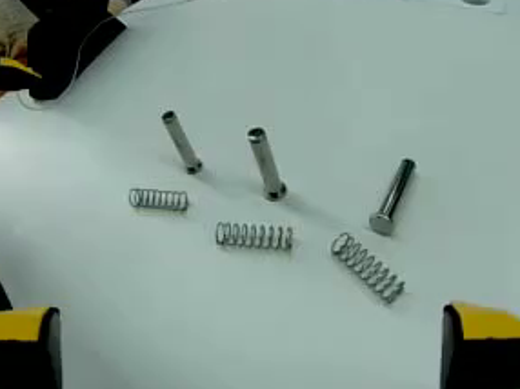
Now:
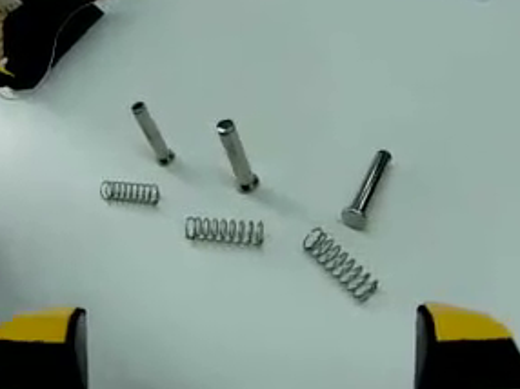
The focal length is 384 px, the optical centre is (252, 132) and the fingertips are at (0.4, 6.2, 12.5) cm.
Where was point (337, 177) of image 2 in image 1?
[362, 184]
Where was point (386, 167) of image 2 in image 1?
[410, 175]
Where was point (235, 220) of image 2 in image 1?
[265, 226]
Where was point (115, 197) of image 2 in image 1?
[143, 204]
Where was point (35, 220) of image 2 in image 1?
[61, 227]
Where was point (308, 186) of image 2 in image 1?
[334, 193]
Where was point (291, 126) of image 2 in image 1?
[317, 135]
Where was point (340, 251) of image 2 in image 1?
[368, 255]
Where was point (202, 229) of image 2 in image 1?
[232, 235]
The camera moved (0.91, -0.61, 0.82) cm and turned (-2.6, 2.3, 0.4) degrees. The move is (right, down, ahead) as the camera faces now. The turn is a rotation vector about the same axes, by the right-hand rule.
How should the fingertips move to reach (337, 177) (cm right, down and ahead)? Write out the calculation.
Same point in image 1: (362, 184)
Lens distortion: too large to triangulate
Estimated depth ≈ 25.9 cm
Right of the camera = (x - centre x) * depth / focal length = (337 - 252) * 25.9 / 384 = 5.7 cm
Down from the camera = (y - centre y) * depth / focal length = (177 - 132) * 25.9 / 384 = 3.0 cm
From the fingertips = (right, down, depth) - fingertips = (5.7, 3.0, 25.9) - (0.4, 6.2, 12.5) = (5.3, -3.2, 13.4) cm
Between the fingers? no
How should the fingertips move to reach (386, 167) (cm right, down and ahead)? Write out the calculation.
Same point in image 1: (410, 175)
Lens distortion: too large to triangulate
Estimated depth ≈ 25.3 cm
Right of the camera ≈ 9.2 cm
Down from the camera ≈ 2.4 cm
From the fingertips = (right, down, depth) - fingertips = (9.2, 2.4, 25.3) - (0.4, 6.2, 12.5) = (8.8, -3.8, 12.8) cm
Between the fingers? no
